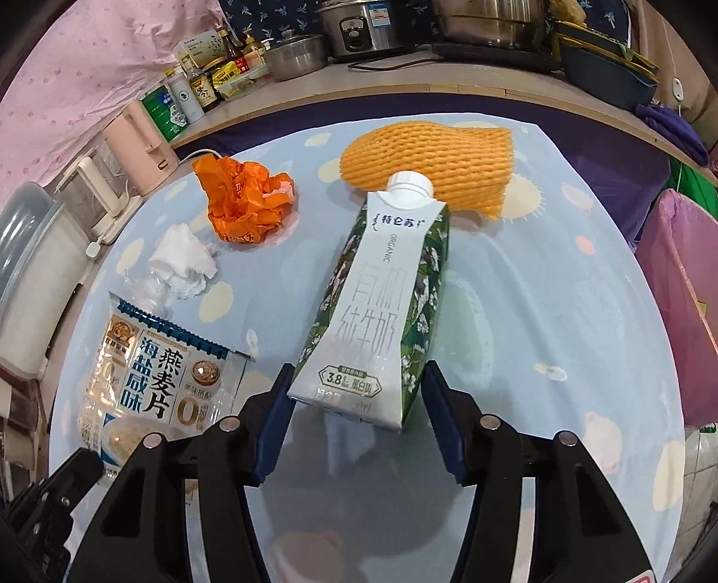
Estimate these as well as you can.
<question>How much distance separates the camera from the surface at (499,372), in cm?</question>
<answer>12.7 cm</answer>
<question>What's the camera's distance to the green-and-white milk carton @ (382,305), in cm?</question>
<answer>10.9 cm</answer>
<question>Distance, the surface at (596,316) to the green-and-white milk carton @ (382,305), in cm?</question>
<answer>14.1 cm</answer>
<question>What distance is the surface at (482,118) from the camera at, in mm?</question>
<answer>276 mm</answer>
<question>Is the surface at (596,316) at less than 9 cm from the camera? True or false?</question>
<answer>false</answer>
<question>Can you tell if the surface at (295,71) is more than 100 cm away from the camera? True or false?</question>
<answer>false</answer>
